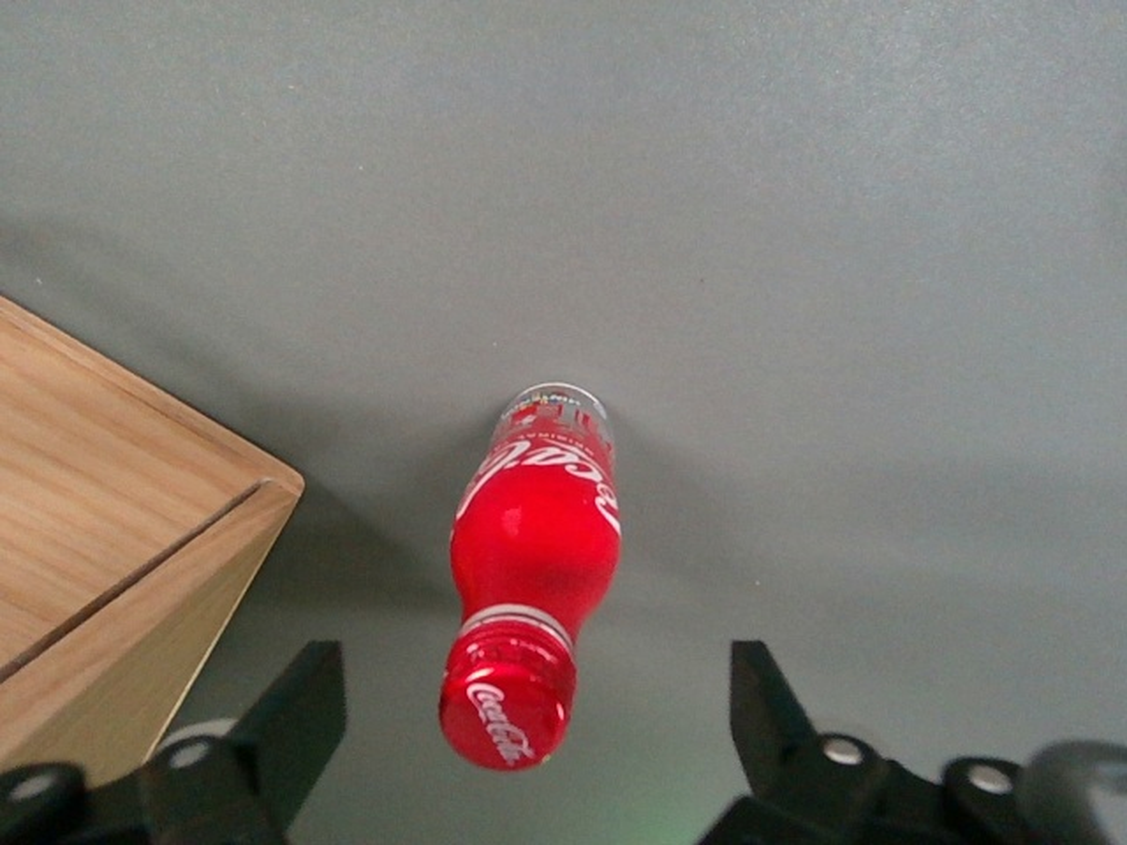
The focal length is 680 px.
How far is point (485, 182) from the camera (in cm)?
28.0
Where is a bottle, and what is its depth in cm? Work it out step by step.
Position in the image: (534, 537)
Edges: (454, 571), (610, 582)
Span in pixels = sqrt((610 - 454)^2 + (582 - 571)^2) = 156 px
Actual span ≈ 4.5 cm
Depth = focal length * actual span / span in pixels = 680 * 4.5 / 156 = 19.6 cm
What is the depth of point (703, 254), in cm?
28.7
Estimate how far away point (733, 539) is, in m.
0.326
